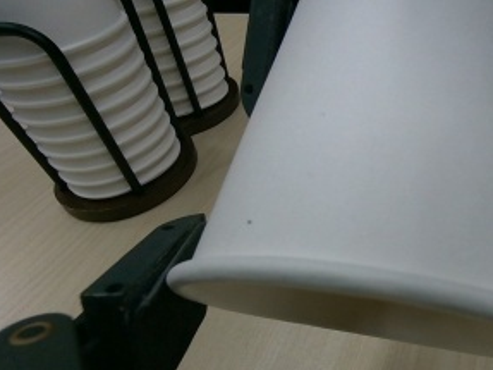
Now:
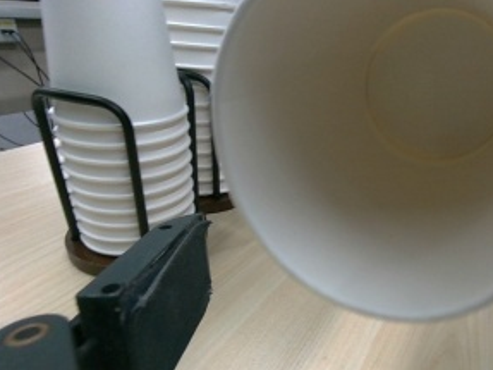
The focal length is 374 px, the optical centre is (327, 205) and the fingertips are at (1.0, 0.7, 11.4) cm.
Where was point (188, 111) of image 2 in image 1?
[128, 18]
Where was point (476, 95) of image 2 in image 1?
out of view
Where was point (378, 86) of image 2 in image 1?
out of view
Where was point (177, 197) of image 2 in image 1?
[149, 123]
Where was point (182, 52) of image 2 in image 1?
out of view
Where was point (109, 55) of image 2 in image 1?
out of view
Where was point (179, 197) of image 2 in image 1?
[151, 122]
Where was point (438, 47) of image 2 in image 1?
out of view
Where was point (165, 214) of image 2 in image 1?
[141, 145]
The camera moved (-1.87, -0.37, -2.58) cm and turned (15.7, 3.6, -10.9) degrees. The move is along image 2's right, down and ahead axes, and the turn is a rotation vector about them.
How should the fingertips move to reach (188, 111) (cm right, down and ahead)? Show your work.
Match in image 1: (128, 18)
Lens distortion: small
Corrected for the turn = (128, 18) rotated by (-15.7, -3.6, 10.9) degrees = (147, 96)
Shift in x = 147 - 188 = -41 px
Pixels from centre = 147 - 327 = -180 px
Depth = (focal length * move right - pixels from centre * move ahead) / shift = (374 * (-1.87) - (-180) * (-2.58)) / (-41) = (-699.38 - 464.4) / (-41) = -1163.78 / (-41) = 28.4 cm
Right of the camera = (x - centre x) * depth / focal length = (188 - 327) * 28.4 / 374 = -10.6 cm
Down from the camera = (y - centre y) * depth / focal length = (111 - 205) * 28.4 / 374 = -7.1 cm
From the fingertips = (right, down, depth) - fingertips = (-10.6, -7.1, 28.4) - (1.0, 0.7, 11.4) = (-11.6, -7.8, 17.0) cm
Would closing now pinch that exact spot? no
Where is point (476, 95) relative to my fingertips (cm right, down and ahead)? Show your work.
Match in image 1: out of view, so can't triangulate
Estimated depth ≈ 14.0 cm
Right of the camera = (x - centre x) * depth / focal length = (476 - 327) * 14.0 / 374 = 5.6 cm
Down from the camera = (y - centre y) * depth / focal length = (95 - 205) * 14.0 / 374 = -4.1 cm
From the fingertips = (right, down, depth) - fingertips = (5.6, -4.1, 14.0) - (1.0, 0.7, 11.4) = (4.6, -4.8, 2.6) cm
Would closing now pinch that exact spot? no
